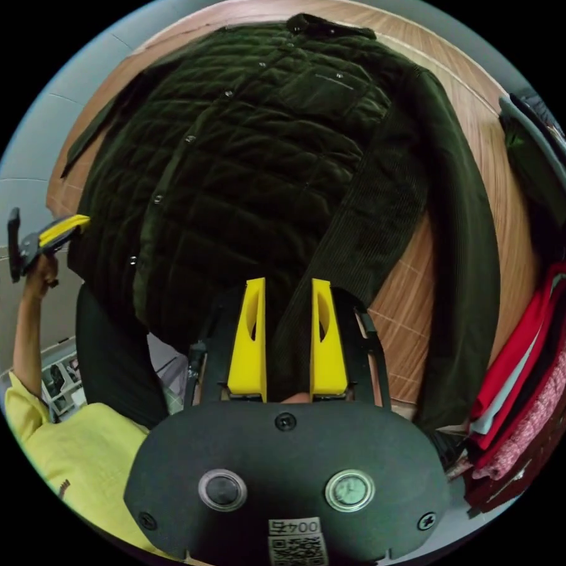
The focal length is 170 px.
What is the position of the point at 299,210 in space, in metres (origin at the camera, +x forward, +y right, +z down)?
(0.172, 0.016, -0.075)

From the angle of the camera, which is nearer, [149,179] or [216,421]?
[216,421]

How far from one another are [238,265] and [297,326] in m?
0.09

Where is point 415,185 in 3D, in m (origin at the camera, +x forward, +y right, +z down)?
(0.152, 0.156, -0.118)

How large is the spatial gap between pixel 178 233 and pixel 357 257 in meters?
0.20

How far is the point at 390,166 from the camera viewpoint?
15.6 cm

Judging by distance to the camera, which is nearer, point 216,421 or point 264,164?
point 216,421

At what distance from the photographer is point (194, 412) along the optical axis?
0.04m

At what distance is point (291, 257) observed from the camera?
178mm

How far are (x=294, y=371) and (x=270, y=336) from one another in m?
0.05

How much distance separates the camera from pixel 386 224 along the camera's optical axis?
0.17 metres

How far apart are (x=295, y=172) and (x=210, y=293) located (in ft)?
0.53

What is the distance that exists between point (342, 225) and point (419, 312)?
0.15 m

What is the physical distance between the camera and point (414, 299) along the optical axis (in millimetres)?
183

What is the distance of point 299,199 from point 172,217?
0.15 metres

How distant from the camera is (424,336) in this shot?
0.607 feet

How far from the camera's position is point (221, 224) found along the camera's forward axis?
6.99 inches

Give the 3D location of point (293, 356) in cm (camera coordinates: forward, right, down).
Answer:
(18.4, 1.1, 8.2)

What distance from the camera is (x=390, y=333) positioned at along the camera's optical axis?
18.9 centimetres

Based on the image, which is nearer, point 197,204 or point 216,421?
point 216,421

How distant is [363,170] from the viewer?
16.2 centimetres
